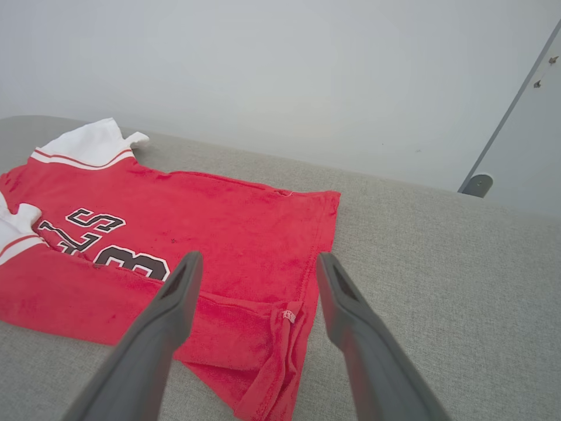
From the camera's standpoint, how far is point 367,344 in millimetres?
71

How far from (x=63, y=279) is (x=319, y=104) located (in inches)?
19.37

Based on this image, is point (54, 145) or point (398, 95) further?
point (398, 95)

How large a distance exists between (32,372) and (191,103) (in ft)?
1.790

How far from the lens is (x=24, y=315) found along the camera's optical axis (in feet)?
0.762

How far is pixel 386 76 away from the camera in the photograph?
50.3 cm

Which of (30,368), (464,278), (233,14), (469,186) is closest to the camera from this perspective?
(30,368)

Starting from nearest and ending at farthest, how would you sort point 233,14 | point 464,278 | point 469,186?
point 464,278
point 233,14
point 469,186

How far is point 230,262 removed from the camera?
288 millimetres

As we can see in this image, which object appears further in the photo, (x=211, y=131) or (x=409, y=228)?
(x=211, y=131)

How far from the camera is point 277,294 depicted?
267mm

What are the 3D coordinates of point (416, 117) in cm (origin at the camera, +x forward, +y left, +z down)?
(53.8, -24.3, -16.7)

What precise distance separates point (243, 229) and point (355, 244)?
0.121 meters

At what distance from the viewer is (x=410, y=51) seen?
0.470 m

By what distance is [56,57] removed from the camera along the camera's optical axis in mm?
609

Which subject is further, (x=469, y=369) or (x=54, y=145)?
(x=54, y=145)

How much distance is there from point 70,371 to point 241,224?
201mm

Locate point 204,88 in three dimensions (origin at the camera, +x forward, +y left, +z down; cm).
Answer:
(58.8, 15.7, -25.4)

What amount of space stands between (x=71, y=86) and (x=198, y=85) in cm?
35.2

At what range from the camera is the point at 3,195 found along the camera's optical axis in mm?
332

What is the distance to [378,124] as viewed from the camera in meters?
0.561

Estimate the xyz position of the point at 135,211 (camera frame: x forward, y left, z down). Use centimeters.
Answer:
(32.7, 17.0, 0.2)

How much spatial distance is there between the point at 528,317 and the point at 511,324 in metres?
0.023
